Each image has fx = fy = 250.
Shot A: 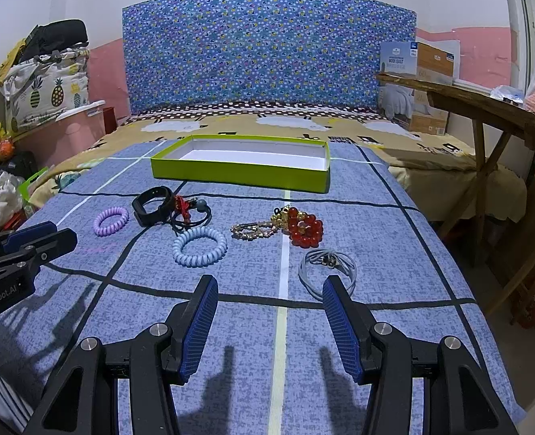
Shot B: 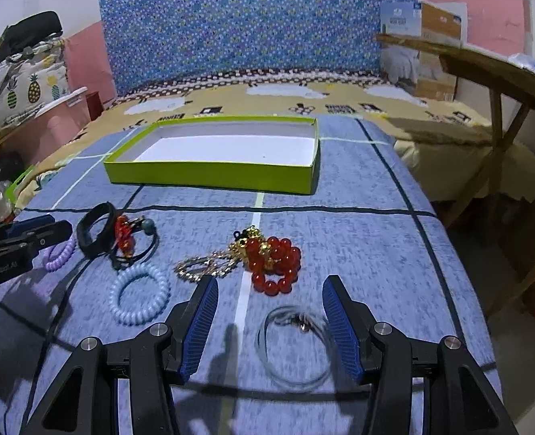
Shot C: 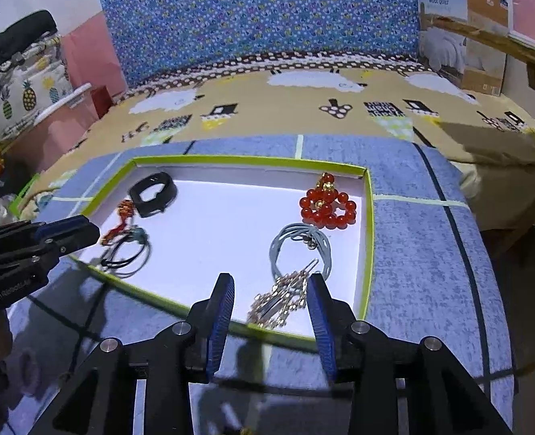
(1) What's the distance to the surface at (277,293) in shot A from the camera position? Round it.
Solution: 7 inches
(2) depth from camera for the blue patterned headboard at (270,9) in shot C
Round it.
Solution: 35 inches
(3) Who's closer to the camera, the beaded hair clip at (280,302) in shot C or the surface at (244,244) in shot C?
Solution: the beaded hair clip at (280,302) in shot C
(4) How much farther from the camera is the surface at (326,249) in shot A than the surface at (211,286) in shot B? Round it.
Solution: 5 inches
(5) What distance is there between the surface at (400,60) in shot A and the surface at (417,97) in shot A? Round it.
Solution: 10 inches
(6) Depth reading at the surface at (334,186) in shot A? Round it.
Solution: 14 inches
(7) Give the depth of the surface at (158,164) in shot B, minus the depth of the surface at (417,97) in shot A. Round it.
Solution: -30 inches
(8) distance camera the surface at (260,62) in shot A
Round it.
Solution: 51 inches
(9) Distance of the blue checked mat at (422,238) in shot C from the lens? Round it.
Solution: 7 inches
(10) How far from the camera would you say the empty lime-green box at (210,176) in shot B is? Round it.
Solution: 10 inches
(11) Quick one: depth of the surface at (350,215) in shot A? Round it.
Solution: 11 inches
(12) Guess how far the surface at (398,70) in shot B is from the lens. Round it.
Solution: 40 inches
